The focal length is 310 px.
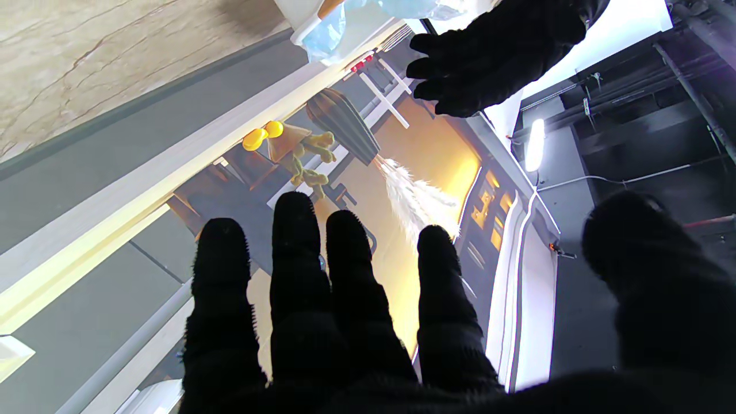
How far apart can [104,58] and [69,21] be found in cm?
8.4

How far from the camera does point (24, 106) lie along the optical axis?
0.298 m

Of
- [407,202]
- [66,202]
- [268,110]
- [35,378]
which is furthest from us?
[407,202]

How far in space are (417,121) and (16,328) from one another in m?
0.877

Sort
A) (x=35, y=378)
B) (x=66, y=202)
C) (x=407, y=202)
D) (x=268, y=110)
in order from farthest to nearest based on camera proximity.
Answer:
(x=407, y=202) > (x=268, y=110) > (x=66, y=202) > (x=35, y=378)

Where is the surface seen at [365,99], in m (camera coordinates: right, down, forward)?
(-0.002, -0.273, 0.802)

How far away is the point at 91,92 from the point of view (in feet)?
1.193

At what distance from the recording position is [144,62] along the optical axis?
39.1cm

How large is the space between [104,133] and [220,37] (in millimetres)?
221

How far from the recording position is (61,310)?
0.344m

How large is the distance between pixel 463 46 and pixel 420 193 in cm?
53.8

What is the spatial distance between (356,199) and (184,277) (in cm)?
35.4

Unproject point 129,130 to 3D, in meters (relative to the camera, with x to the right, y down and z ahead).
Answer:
(-0.340, -0.109, 0.446)

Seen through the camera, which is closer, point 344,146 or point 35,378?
point 35,378

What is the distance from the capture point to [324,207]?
0.602 metres

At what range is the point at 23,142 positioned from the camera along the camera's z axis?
34.8cm

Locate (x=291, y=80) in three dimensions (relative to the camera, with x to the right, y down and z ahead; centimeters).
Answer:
(-16.0, -26.8, 67.0)

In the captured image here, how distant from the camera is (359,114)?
2.514 ft

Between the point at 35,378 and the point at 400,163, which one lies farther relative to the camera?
the point at 400,163

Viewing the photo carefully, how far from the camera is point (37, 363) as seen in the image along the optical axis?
319 millimetres

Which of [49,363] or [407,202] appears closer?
[49,363]

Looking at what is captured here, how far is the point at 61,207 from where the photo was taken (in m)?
0.372

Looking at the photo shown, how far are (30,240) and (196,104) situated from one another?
28.7 cm
